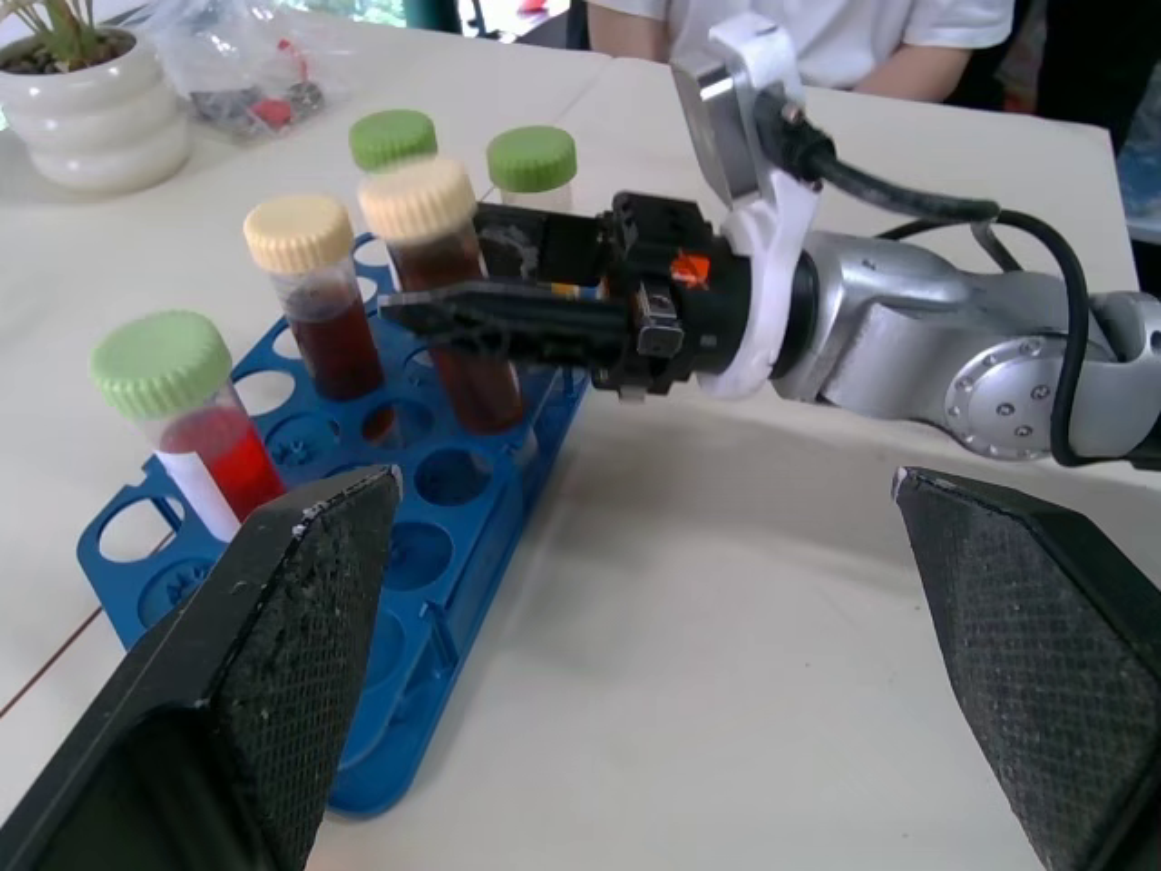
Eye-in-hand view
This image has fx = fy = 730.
Query: What's the z-distance of the cream cap at (296, 234) from the camera?
Options: 51 inches | 29 inches | 9 inches | 16 inches
Result: 9 inches
Query: width check, the cream cap at (296, 234) vs 0.57 inches: is it wider
Options: Yes | No
Result: Yes
Query: The blue rack at (474, 489) from the cream cap at (296, 234), distance?
Options: 7 inches | 4 inches
Result: 4 inches
Query: Give me the depth of the blue rack at (474, 489).
Options: 3 inches | 5 inches | 10 inches | 21 inches
Result: 10 inches
